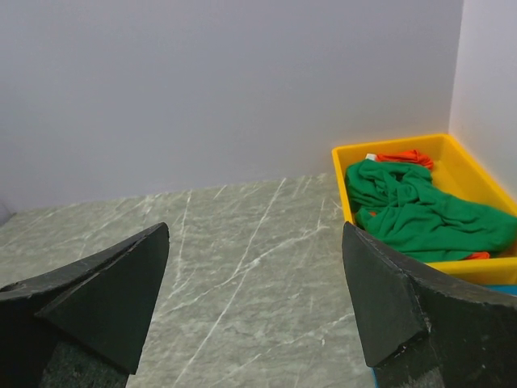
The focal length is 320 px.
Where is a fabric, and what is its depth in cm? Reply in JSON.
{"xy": [428, 224], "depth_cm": 48.2}
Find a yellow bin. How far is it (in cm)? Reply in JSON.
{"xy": [458, 175], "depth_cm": 61.2}
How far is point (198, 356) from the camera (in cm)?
43.1
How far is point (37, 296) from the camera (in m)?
0.067
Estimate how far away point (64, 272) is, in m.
0.088
